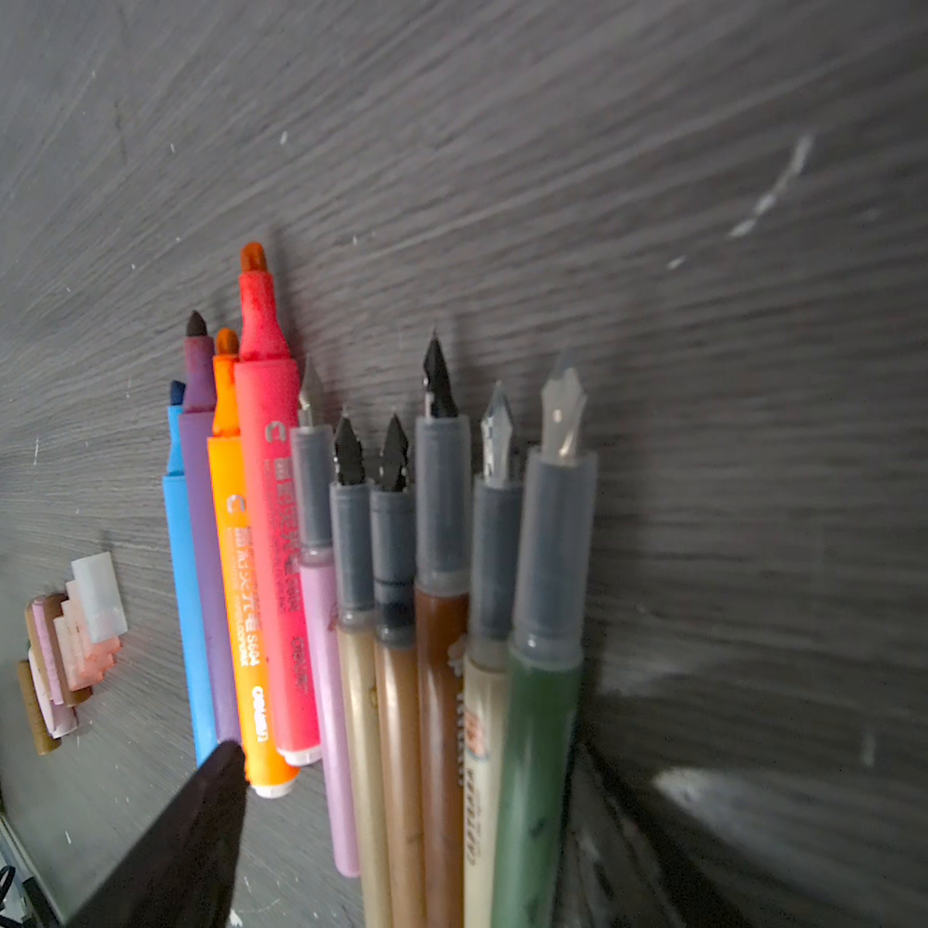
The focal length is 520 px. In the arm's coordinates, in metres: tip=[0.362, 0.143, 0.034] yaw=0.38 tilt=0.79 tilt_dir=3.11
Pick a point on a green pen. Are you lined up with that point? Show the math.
Green pen: at (545, 659)
Where the gripper would land if it went straight down: (440, 734)
Gap right in the image ≈ 0.021 m
Gap up in the image ≈ 0.022 m
Image right, in the arm's axes = (cos(yaw), sin(yaw)) = (cos(0.38), sin(0.38)) = (0.929, 0.371)
Image up, in the arm's axes = (-sin(yaw), cos(yaw)) = (-0.371, 0.929)
Move = gap right × image right + gap up × image up = 0.021 × (0.929, 0.371) + 0.022 × (-0.371, 0.929) = (0.011, 0.028) m
Goal = tip + move = (0.362, 0.143) + (0.011, 0.028) = (0.373, 0.171) m
Distance to move = √(0.011² + 0.028²) = 0.030 m
Lined up (within 0.02 m)? 0.030 ≥ 0.02, so no
